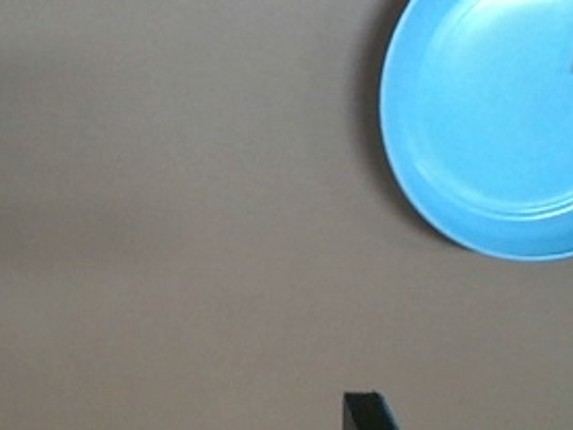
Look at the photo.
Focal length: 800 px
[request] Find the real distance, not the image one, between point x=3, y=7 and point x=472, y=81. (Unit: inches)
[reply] 10.3 in
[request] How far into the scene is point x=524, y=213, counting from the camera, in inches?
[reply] 19.2 in
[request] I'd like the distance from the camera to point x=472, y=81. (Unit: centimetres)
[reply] 46.1 cm
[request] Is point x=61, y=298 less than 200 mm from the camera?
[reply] nope
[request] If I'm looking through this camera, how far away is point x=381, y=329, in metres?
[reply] 0.504 m
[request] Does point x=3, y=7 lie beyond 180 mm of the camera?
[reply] yep
